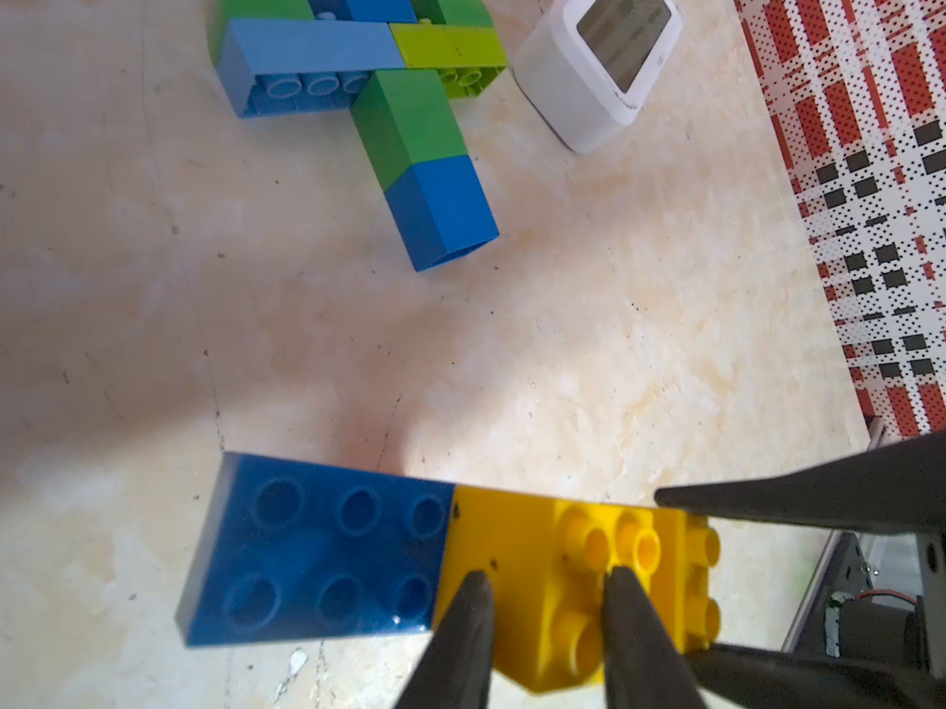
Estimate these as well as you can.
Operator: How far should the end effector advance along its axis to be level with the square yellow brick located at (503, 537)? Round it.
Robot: 1 centimeter.
